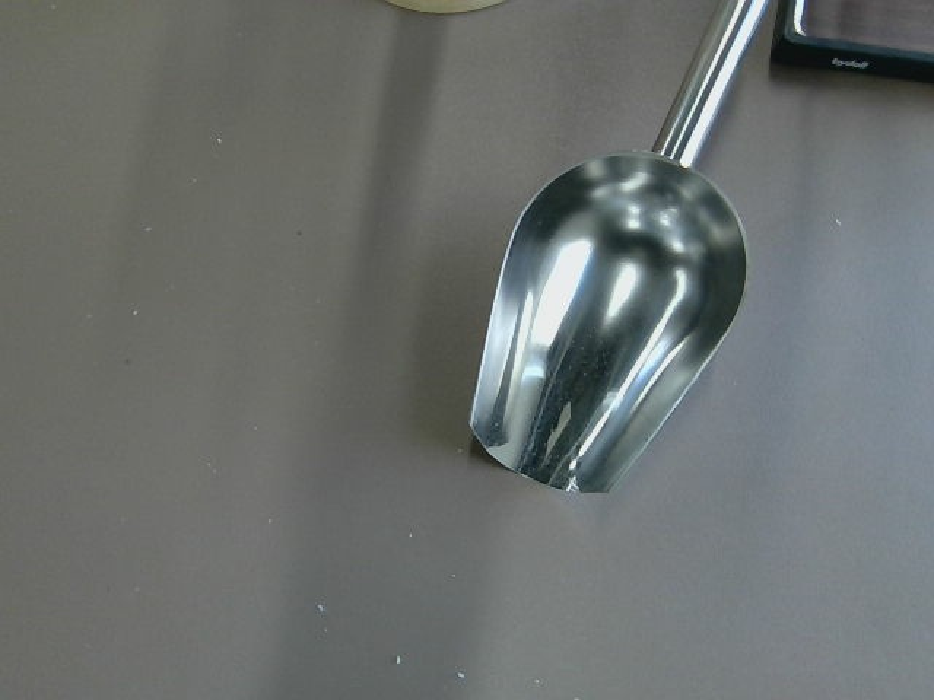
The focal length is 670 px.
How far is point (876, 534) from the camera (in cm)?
29.5
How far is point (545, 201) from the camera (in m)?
0.283
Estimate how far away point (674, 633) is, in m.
0.298
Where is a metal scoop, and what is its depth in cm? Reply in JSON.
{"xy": [623, 273], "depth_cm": 29.8}
